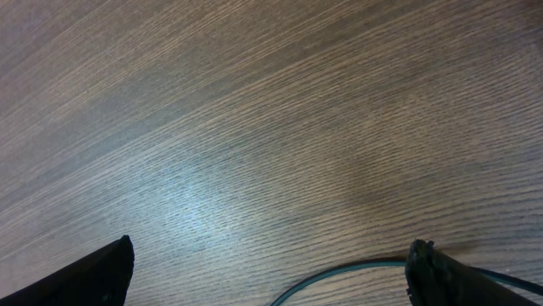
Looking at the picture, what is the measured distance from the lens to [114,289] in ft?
0.278

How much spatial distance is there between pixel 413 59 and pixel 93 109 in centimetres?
25.6

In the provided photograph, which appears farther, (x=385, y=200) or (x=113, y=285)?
(x=385, y=200)

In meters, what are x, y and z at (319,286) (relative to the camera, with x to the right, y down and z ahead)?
(0.030, 0.083, 0.176)

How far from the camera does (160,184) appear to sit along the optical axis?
0.721ft

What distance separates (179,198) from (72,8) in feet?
0.720

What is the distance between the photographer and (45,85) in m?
0.273

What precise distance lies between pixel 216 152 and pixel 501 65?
179 millimetres

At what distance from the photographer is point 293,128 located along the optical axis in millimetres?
188

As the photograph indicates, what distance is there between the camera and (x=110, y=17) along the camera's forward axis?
0.820 feet

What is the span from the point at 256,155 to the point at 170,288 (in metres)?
0.119

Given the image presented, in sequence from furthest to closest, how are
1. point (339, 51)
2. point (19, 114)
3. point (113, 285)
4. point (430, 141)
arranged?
point (19, 114), point (339, 51), point (430, 141), point (113, 285)

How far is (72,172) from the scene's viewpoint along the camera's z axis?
9.95 inches

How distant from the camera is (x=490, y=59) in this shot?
0.505 feet

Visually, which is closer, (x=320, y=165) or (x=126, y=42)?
(x=320, y=165)

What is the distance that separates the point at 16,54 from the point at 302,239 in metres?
0.345

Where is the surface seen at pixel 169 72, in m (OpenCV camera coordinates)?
(-0.082, -0.065, 0.224)

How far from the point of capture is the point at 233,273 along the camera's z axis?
0.195m

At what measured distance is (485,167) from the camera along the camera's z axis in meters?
0.151

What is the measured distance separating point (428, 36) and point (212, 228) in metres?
0.185

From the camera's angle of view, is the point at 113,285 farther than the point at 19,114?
No

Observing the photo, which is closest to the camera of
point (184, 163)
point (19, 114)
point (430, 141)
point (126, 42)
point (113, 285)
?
point (113, 285)

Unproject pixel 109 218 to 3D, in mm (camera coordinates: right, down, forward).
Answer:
(-135, 54, 235)
